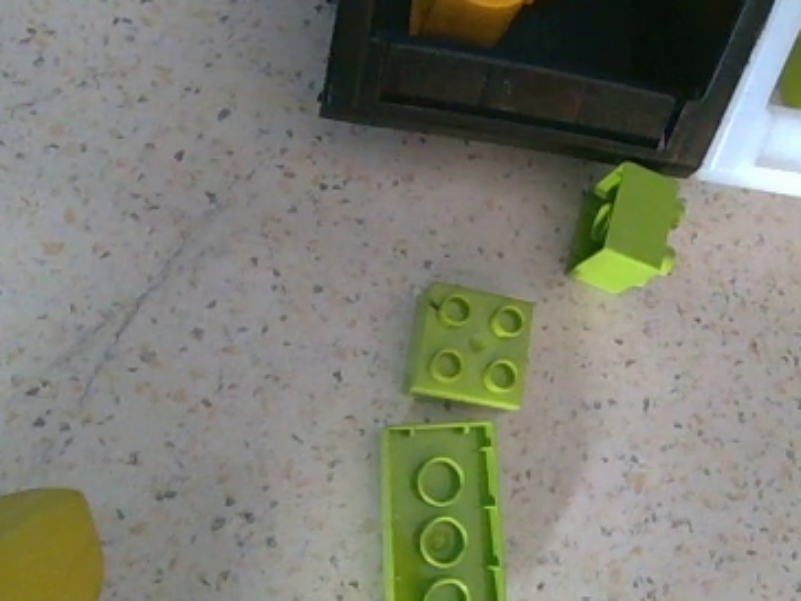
Which way should I push the tilted green brick located at 626,227 to get it closer to the square green brick located at 472,346: right or left, from the camera's view? left
If I'm looking into the lens and want the square green brick located at 472,346 moved next to the tilted green brick located at 626,227, do I move it to my left or right? left
